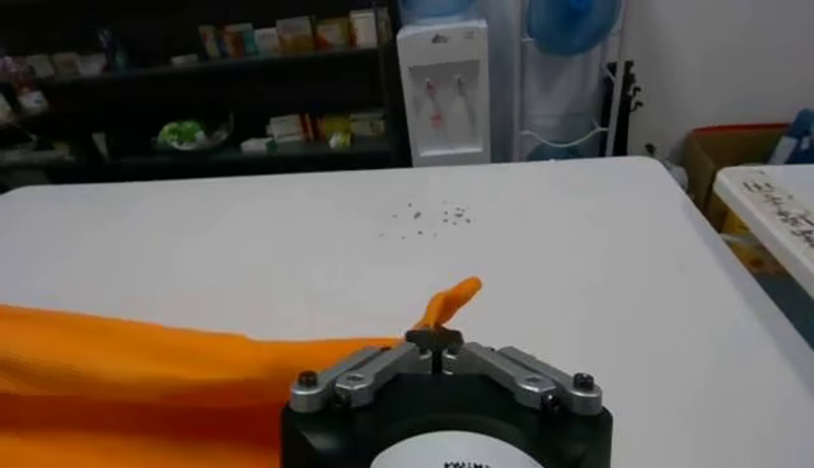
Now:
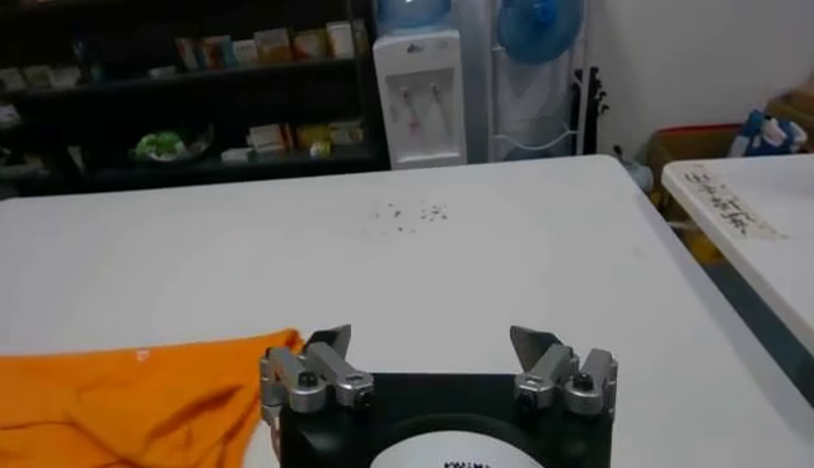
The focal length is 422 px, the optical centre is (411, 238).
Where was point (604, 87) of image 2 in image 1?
[638, 82]
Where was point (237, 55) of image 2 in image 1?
[258, 43]
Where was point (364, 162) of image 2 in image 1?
[384, 154]
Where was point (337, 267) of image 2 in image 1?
[350, 273]
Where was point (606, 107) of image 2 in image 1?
[639, 103]
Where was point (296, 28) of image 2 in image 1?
[319, 16]
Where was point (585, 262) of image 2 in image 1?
[626, 278]
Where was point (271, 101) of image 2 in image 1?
[292, 91]
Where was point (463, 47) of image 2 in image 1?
[490, 38]
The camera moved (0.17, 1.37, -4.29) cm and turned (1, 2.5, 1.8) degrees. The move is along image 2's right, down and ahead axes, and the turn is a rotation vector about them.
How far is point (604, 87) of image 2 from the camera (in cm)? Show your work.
In image 1: (638, 82)
Lens distortion: small
With the camera's turn undone = (638, 82) rotated by (-1, -2.5, -1.8) degrees = (609, 87)
Shift in x = 609 - 604 = 5 px, too small to triangulate
Estimated depth ≈ 175.1 cm
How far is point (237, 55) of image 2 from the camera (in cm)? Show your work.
In image 1: (258, 43)
Lens distortion: small
With the camera's turn undone = (258, 43) rotated by (-1, -2.5, -1.8) degrees = (232, 54)
Shift in x = 232 - 237 = -5 px, too small to triangulate
Estimated depth ≈ 172.1 cm
